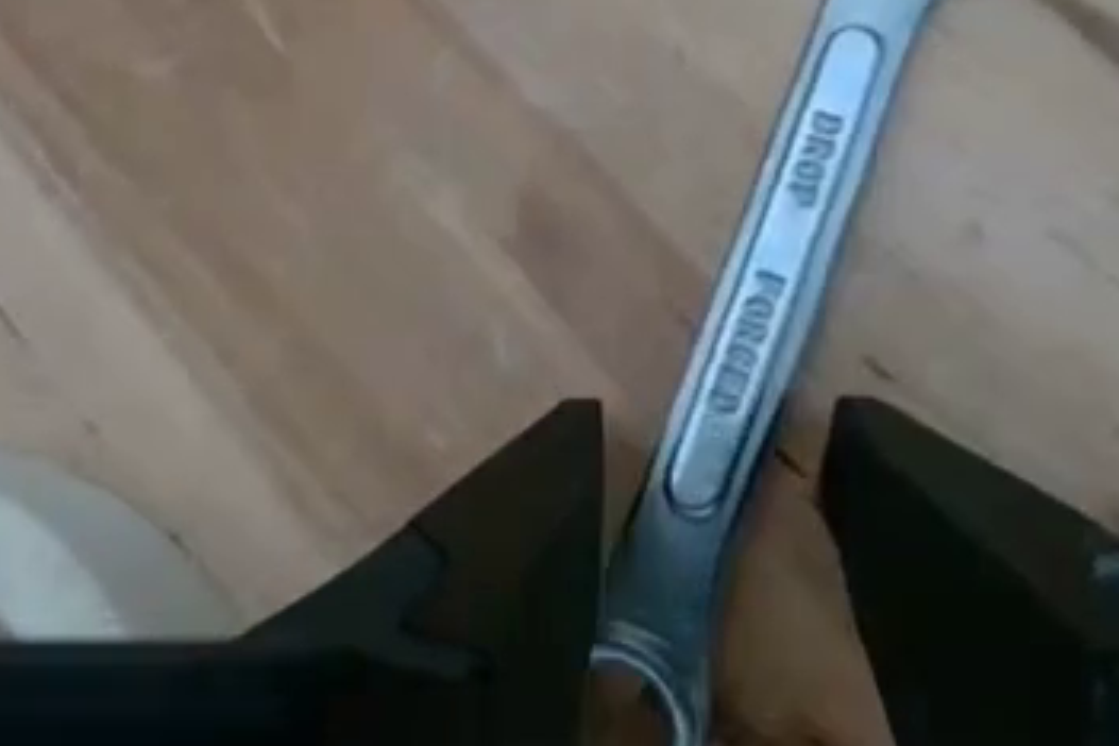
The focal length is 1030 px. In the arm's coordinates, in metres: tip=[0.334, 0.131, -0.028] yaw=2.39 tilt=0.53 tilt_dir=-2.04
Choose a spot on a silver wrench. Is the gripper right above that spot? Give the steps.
Silver wrench: at (811, 298)
Spot straight below the gripper: (724, 429)
Error right in the image ≈ 0.009 m
Error up in the image ≈ 0.012 m
Image right, in the arm's axes = (cos(yaw), sin(yaw)) = (cos(2.39), sin(2.39)) = (-0.731, 0.683)
Image up, in the arm's axes = (-sin(yaw), cos(yaw)) = (-0.683, -0.731)
Move = error right × image right + error up × image up = 0.009 × (-0.731, 0.683) + 0.012 × (-0.683, -0.731) = (-0.015, -0.003) m
New position = tip + move = (0.334, 0.131) + (-0.015, -0.003) = (0.319, 0.128) m
Distance to move = √((-0.015)² + (-0.003)²) = 0.015 m
Lined up (within 0.02 m)? 0.015 < 0.02, so yes
